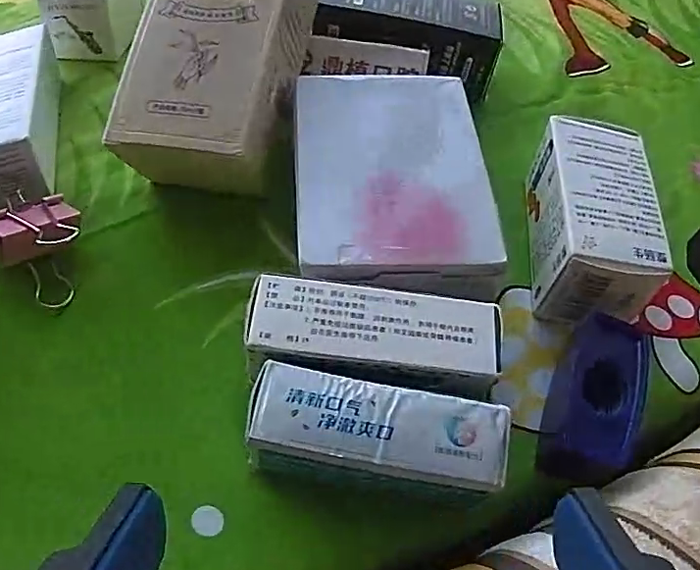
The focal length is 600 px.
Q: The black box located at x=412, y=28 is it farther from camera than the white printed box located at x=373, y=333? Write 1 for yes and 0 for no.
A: 1
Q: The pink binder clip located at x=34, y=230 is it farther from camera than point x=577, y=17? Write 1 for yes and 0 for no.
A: 0
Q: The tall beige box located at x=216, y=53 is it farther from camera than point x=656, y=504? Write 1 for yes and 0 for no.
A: 1
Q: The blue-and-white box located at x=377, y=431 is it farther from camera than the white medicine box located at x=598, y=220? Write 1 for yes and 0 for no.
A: 0
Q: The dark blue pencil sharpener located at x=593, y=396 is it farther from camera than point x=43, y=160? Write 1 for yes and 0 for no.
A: 0
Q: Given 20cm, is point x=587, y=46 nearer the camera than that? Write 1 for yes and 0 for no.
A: 0
